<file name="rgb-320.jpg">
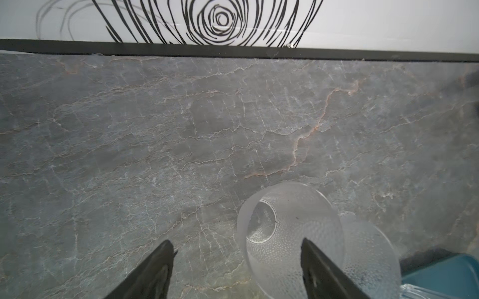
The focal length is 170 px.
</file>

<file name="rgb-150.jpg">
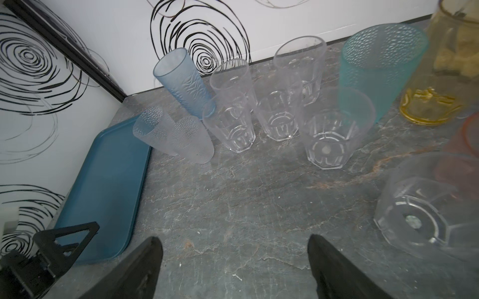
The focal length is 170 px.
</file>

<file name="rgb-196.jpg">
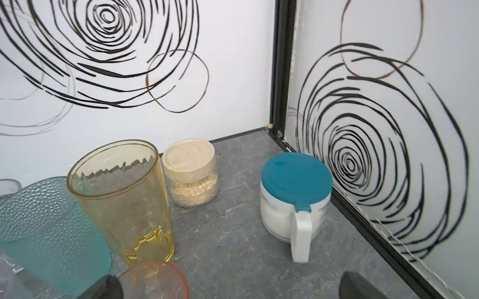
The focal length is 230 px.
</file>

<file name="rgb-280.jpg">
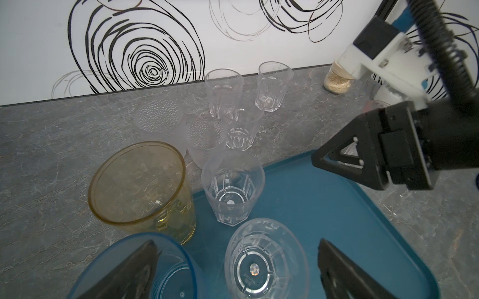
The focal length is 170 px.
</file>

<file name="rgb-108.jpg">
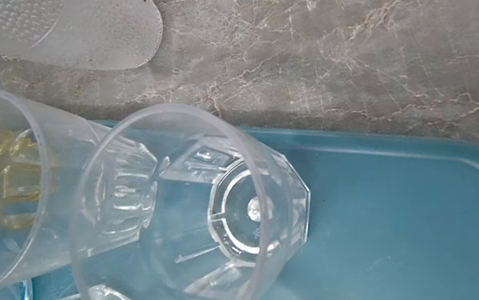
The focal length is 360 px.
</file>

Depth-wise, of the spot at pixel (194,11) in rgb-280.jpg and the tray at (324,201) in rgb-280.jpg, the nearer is the tray at (324,201) in rgb-280.jpg.
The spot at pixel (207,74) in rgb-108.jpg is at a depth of 24 cm.
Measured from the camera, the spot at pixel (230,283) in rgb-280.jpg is 17 cm away.
